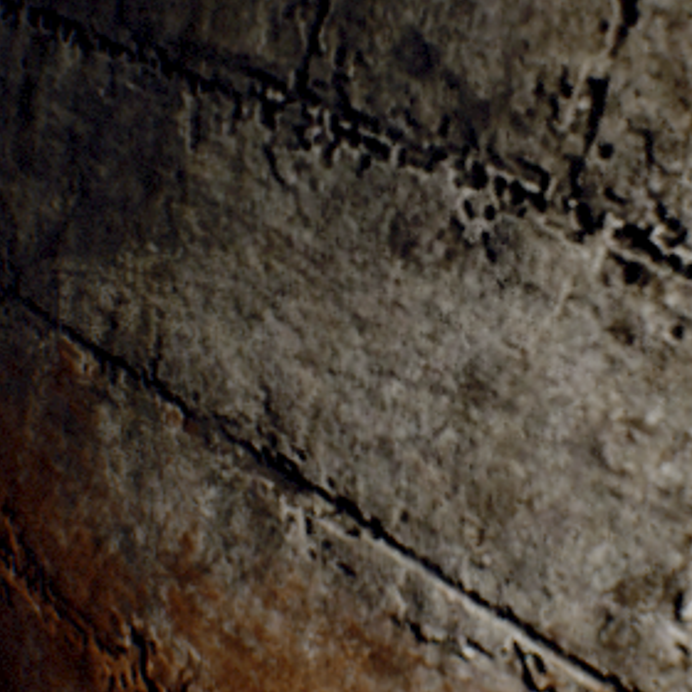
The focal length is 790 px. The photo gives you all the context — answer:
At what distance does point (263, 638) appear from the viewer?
2.82 feet

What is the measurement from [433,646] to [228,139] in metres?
0.51

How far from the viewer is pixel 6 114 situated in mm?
971

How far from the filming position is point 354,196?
700 millimetres

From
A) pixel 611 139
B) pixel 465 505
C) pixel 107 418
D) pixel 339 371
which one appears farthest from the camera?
pixel 107 418

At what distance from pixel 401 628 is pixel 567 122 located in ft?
1.57

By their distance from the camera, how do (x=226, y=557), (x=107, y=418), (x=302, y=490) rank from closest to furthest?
1. (x=302, y=490)
2. (x=226, y=557)
3. (x=107, y=418)

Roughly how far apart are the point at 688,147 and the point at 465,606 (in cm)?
43

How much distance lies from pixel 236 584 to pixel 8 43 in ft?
2.16

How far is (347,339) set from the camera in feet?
2.40

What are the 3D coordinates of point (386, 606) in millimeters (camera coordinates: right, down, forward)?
(43, 240, 754)

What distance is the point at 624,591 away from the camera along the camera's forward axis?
61 cm

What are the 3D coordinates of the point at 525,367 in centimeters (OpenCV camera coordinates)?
(15, 2, 63)

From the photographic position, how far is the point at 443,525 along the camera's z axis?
2.30ft

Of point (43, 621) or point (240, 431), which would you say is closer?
point (240, 431)

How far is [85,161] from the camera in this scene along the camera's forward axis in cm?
90

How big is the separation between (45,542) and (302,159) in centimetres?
62

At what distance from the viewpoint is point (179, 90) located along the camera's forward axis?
0.80m

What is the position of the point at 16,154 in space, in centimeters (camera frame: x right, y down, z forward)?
(-38, -23, 97)

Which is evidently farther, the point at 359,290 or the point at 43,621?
the point at 43,621

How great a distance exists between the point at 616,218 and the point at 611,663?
0.35 m

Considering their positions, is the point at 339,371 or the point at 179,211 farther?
the point at 179,211

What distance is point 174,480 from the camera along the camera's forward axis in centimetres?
90
